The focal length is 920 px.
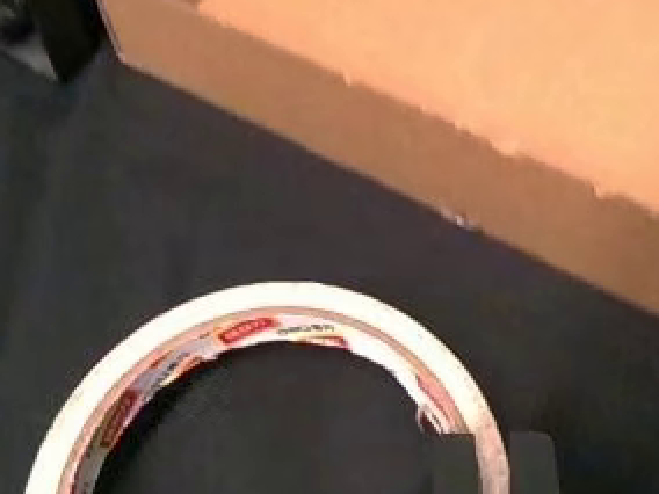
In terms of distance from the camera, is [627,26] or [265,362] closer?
[265,362]

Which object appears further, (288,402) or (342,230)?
(342,230)

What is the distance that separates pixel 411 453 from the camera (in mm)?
205

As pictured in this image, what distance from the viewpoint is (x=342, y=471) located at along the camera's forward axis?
205 mm

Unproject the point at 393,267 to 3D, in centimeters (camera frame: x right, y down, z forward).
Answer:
(1.6, 0.5, 23.2)

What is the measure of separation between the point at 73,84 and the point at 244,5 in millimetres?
57

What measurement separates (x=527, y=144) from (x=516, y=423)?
8.1 centimetres

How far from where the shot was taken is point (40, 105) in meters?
0.276

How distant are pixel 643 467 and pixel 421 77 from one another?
12.9 centimetres

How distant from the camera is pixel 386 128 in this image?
0.740 feet

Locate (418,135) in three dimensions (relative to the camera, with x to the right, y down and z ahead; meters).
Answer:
(0.022, -0.027, 0.220)

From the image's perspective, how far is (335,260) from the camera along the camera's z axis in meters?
0.235

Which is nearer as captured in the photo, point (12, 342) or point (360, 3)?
point (12, 342)

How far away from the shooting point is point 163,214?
0.816ft

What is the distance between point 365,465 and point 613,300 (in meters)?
0.072

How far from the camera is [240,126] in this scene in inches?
10.37

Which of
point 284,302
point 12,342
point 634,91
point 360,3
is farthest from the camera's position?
point 360,3

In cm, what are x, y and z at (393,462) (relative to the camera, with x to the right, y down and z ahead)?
(1.4, 4.7, 20.4)

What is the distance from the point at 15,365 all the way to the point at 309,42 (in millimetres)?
123

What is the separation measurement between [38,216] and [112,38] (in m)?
0.059

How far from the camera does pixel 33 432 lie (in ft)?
0.714

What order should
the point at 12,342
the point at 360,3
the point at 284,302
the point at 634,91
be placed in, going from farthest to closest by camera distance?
the point at 360,3, the point at 634,91, the point at 12,342, the point at 284,302

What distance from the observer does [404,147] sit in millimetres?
227
